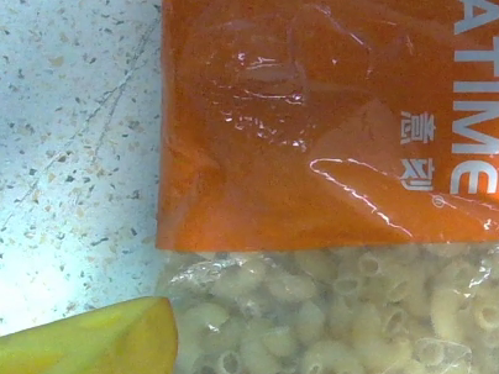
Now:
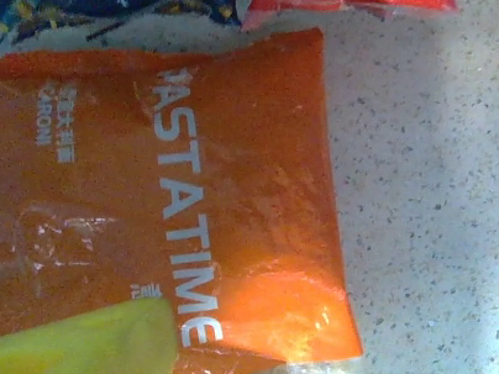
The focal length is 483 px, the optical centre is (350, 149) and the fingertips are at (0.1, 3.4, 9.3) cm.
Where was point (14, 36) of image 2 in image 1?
out of view
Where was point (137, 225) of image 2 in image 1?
[422, 37]
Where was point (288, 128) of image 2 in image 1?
out of view
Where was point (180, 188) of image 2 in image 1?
[475, 2]
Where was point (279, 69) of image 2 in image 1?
out of view
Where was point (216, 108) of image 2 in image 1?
out of view
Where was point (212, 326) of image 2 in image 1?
[488, 174]
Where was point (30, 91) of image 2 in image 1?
out of view
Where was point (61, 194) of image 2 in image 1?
out of view
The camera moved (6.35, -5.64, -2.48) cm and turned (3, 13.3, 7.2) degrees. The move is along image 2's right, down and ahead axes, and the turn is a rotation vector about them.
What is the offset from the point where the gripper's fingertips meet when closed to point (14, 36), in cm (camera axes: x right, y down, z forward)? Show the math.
Match in image 1: out of view, so can't triangulate
Estimated depth ≈ 15.2 cm
Right of the camera ≈ -10.8 cm
Down from the camera ≈ -3.6 cm
From the fingertips = (right, down, depth) - fingertips = (-10.8, -3.6, 15.2) - (0.1, 3.4, 9.3) = (-10.9, -7.0, 5.9) cm
Would the fingertips close on that exact spot? no
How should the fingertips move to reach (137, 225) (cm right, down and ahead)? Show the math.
Match in image 1: (422, 37)
Lens distortion: small
Corrected for the turn = (422, 37) rotated by (-3, -13.3, -7.2) degrees = (297, 63)
Disparity in y = 63 - 225 = -162 px
Pixels from centre = 63 - 149 = -86 px
Depth = (focal length × move down - pixels from centre × move ahead) / disparity = (483 × (-5.64) - (-86) × (-2.48)) / (-162) = (-2724.12 - 213.28) / (-162) = -2937.4 / (-162) = 18.1 cm
Right of the camera = (x - centre x) × depth / focal length = (137 - 350) × 18.1 / 483 = -8.0 cm
Down from the camera = (y - centre y) × depth / focal length = (225 - 149) × 18.1 / 483 = 2.8 cm
From the fingertips = (right, down, depth) - fingertips = (-8.0, 2.8, 18.1) - (0.1, 3.4, 9.3) = (-8.1, -0.6, 8.8) cm
Would the fingertips close on that exact spot? no
